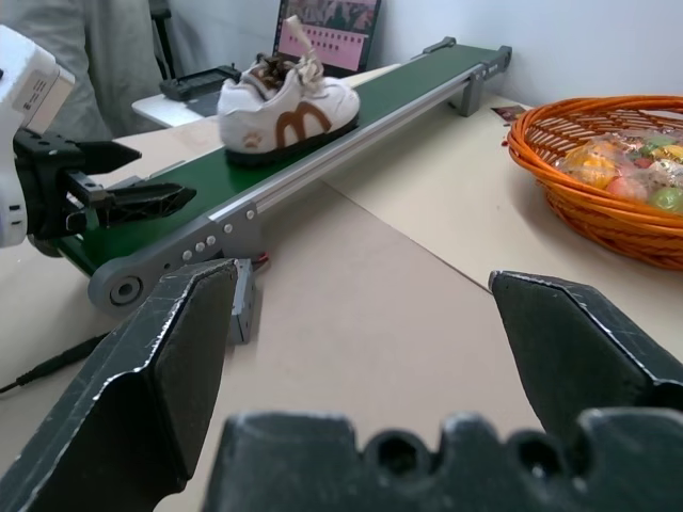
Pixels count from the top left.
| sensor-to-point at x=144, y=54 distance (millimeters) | 1011 |
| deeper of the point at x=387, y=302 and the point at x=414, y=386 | point at x=387, y=302 |
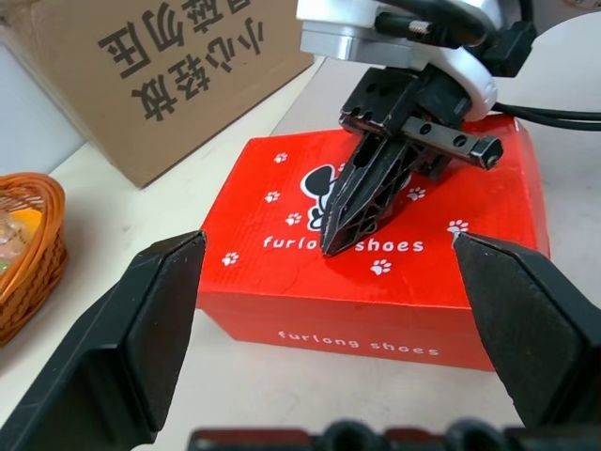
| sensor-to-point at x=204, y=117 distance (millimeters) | 487 |
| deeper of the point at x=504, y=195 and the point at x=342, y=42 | point at x=504, y=195 |
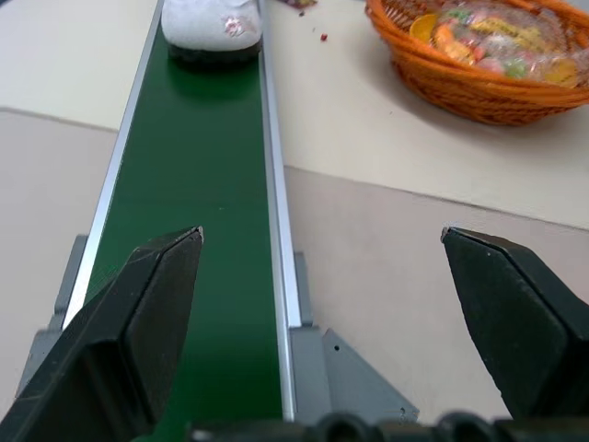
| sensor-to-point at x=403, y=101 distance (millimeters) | 383 |
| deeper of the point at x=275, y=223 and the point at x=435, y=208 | point at x=435, y=208 |
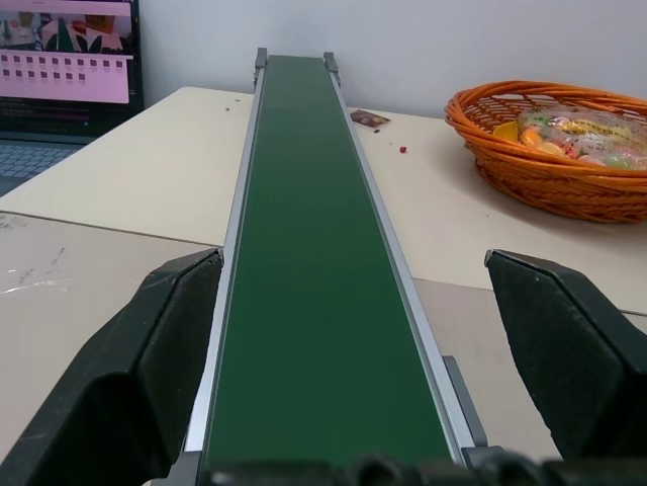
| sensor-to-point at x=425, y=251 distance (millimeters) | 320 |
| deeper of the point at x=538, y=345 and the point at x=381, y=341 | point at x=381, y=341 |
